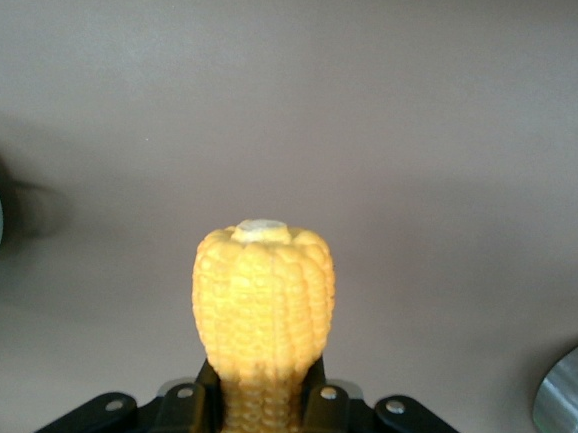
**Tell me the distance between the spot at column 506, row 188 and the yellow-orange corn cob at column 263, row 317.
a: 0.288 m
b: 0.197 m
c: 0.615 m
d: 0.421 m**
d

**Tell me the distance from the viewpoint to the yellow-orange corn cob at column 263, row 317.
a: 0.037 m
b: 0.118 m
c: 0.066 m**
b

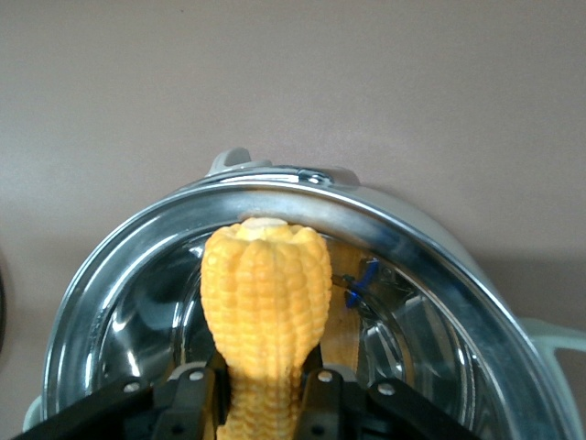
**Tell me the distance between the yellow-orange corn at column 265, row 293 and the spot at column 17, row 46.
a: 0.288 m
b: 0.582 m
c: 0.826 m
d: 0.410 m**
d

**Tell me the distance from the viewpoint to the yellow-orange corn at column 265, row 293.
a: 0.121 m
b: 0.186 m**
a

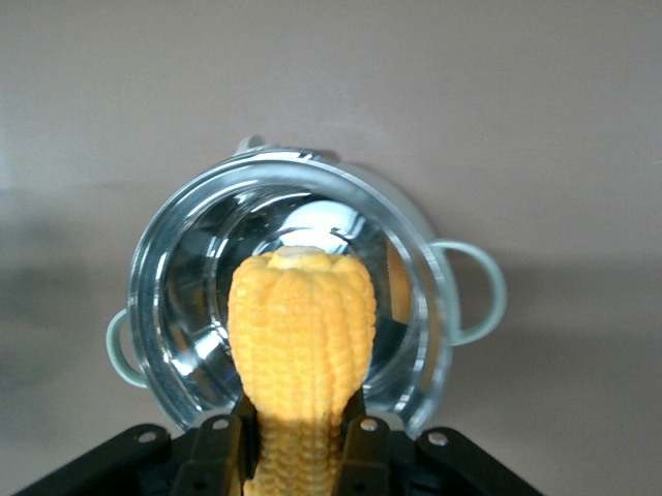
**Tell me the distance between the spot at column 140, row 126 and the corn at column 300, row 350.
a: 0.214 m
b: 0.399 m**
b

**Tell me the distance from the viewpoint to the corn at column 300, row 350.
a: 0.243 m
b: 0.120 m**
b

